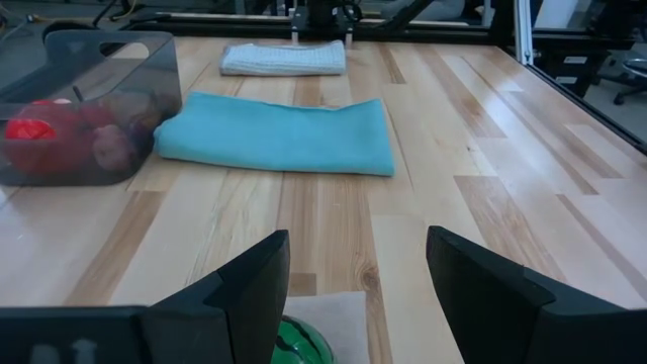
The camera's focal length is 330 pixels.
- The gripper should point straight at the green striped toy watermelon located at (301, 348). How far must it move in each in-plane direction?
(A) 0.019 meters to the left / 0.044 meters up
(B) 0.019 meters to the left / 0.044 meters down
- (B) 0.019 meters to the left / 0.044 meters down
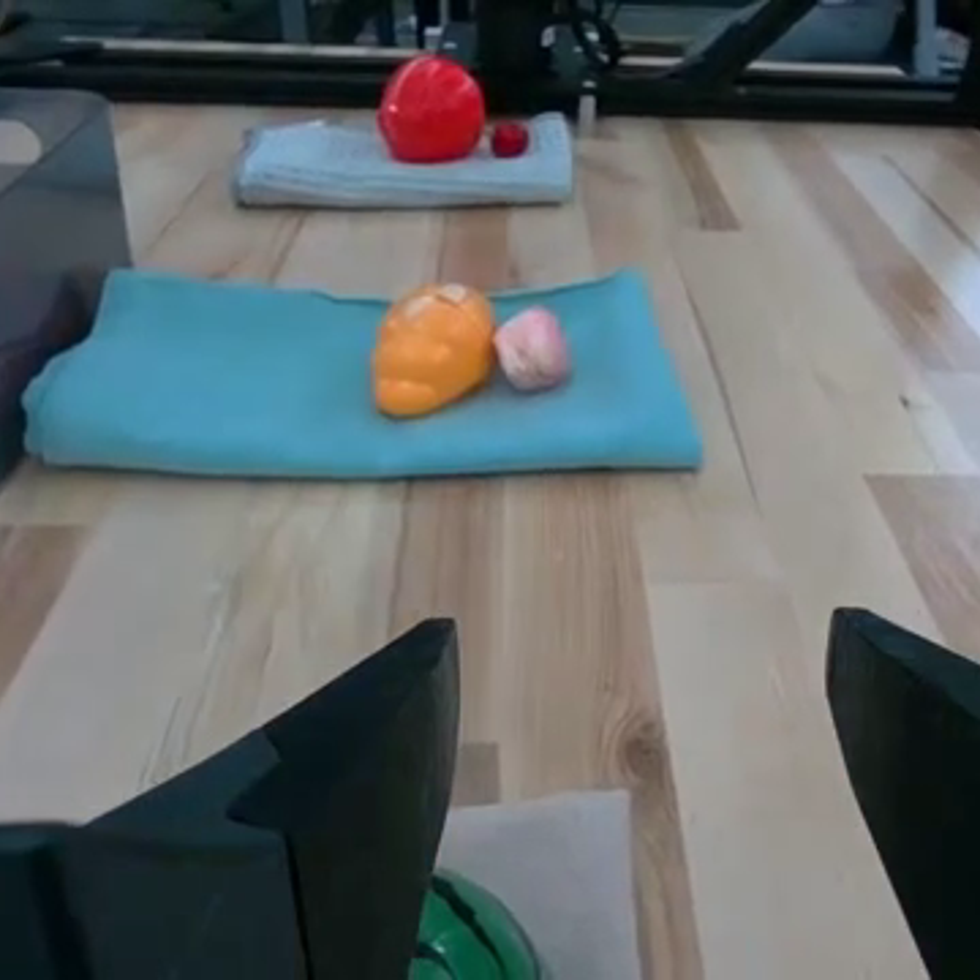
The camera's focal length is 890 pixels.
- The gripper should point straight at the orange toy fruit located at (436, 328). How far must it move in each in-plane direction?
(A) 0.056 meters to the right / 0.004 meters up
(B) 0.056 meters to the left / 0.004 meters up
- (B) 0.056 meters to the left / 0.004 meters up
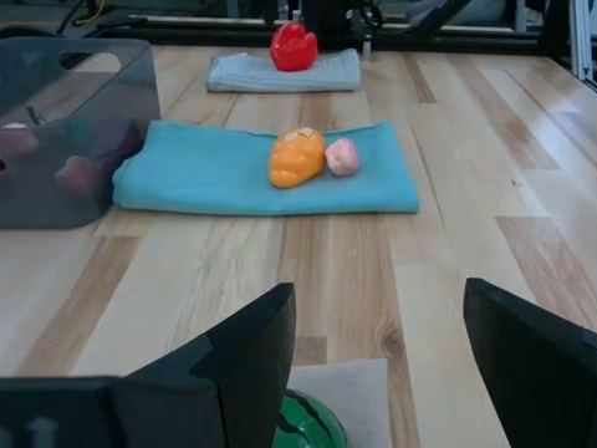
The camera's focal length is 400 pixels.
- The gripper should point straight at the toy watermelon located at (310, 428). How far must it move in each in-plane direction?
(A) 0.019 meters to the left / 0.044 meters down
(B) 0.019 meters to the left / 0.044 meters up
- (A) 0.019 meters to the left / 0.044 meters down
